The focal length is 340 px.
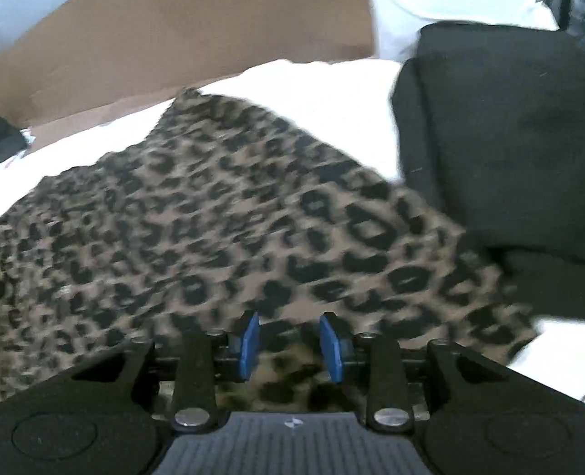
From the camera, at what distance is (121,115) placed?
0.452m

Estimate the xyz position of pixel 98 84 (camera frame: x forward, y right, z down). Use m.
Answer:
(0.472, -0.338, -0.266)

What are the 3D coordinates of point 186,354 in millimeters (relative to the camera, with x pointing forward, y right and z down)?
(82, -28, 31)

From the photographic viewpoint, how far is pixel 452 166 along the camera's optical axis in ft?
0.650

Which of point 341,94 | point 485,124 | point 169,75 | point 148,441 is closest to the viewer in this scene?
point 148,441

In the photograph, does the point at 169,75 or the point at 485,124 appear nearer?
the point at 485,124

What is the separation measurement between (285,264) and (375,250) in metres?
0.055

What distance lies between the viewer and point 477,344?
15.2cm

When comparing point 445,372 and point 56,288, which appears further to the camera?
point 56,288

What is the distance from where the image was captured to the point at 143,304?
9.16 inches

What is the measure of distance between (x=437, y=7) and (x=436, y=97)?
161 mm

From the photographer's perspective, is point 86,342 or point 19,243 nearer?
point 86,342

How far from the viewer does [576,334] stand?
0.146 m

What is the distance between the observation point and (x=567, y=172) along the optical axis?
164 mm

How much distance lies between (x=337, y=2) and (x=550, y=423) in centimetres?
38.5

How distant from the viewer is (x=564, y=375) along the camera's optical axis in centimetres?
14.1

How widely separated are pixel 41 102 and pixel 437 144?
74.7cm

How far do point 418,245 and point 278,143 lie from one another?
0.430 ft

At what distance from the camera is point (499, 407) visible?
0.053 meters

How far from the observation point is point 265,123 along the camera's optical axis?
26.8 cm

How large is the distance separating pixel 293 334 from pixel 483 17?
386 mm

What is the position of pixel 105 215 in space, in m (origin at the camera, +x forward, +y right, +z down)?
(0.280, -0.174, -0.021)

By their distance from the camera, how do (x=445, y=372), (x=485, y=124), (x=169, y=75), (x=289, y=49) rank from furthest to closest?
1. (x=169, y=75)
2. (x=289, y=49)
3. (x=485, y=124)
4. (x=445, y=372)
